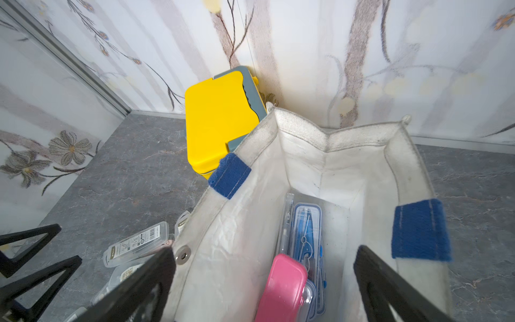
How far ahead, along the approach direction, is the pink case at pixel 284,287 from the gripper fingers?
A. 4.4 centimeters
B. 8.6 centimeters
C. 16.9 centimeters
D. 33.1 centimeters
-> B.
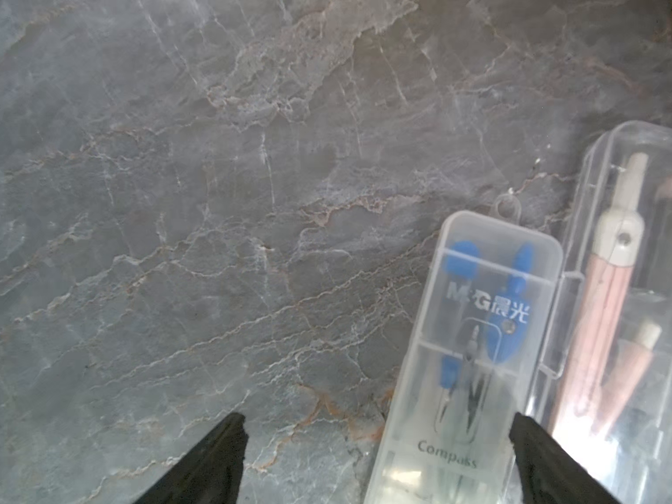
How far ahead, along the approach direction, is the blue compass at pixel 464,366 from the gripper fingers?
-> 2.3 centimeters
